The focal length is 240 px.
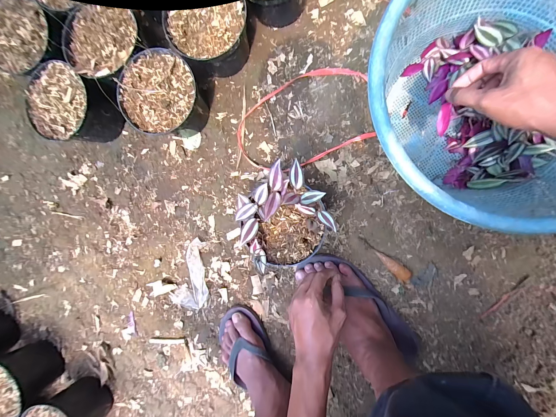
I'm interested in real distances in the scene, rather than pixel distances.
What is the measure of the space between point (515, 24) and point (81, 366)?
3.751 ft

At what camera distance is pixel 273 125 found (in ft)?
1.662

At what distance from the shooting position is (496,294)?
45.0cm

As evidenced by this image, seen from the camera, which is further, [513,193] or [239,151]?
[239,151]

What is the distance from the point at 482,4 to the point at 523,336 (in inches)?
22.76

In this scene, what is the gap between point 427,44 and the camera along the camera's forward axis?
1.384 feet

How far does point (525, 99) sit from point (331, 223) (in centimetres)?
26.4

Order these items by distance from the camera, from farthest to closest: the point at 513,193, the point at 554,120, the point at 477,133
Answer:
the point at 477,133 → the point at 513,193 → the point at 554,120

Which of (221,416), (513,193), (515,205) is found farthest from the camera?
(221,416)

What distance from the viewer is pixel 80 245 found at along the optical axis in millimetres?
590

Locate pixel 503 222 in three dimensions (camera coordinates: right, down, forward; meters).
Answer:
(0.269, 0.017, 0.284)

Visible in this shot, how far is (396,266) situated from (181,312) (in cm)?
48.9

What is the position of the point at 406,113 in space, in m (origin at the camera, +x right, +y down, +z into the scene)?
(0.247, -0.183, 0.459)

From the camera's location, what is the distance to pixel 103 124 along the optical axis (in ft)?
1.666

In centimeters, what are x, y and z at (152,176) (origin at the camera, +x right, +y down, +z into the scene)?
(-29.0, -7.3, 54.9)

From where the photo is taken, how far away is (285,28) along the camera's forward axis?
0.495 meters

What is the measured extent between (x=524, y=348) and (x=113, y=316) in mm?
885

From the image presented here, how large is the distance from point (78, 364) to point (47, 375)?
6.8 centimetres

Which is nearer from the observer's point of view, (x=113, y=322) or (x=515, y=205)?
(x=515, y=205)

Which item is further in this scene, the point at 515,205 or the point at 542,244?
the point at 542,244

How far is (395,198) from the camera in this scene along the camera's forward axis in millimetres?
477

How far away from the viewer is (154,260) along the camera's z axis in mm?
565

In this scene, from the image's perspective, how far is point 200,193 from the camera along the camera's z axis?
0.538 metres
